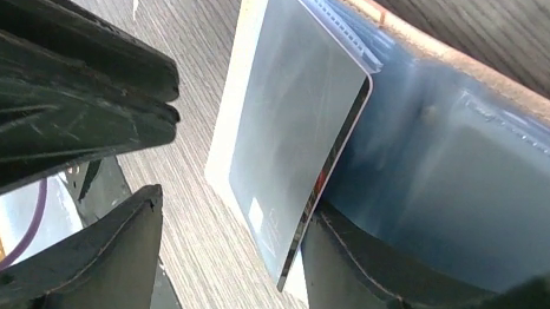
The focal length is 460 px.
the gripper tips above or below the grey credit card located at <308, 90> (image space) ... below
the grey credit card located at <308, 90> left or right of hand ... right
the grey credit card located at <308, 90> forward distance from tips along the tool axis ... 0.6 centimeters
